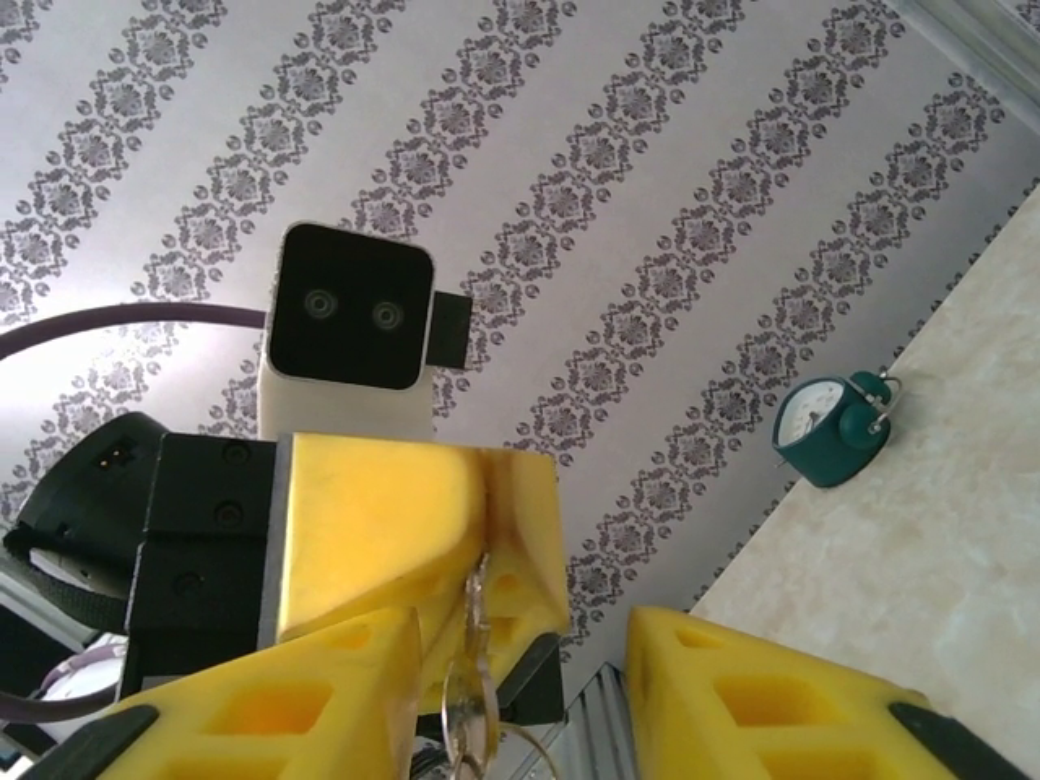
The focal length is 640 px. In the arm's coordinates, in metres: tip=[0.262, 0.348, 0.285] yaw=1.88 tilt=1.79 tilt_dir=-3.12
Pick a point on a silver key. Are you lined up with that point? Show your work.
Silver key: at (476, 642)
Going straight down, the gripper lands at: (524, 638)
Error right in the image ~ -0.005 m
Error up in the image ~ 0.003 m
Image right, in the arm's axes = (cos(yaw), sin(yaw)) = (cos(1.88), sin(1.88)) = (-0.304, 0.953)
Image up, in the arm's axes = (-sin(yaw), cos(yaw)) = (-0.953, -0.304)
Move = error right * image right + error up * image up = -0.005 * (-0.304, 0.953) + 0.003 * (-0.953, -0.304) = (-0.001, -0.006) m
New position = tip + move = (0.262, 0.348) + (-0.001, -0.006) = (0.261, 0.342) m
Distance to move = sqrt((-0.001)**2 + (-0.006)**2) = 0.006 m
Lined up (within 0.02 m)? 0.006 < 0.02, so yes
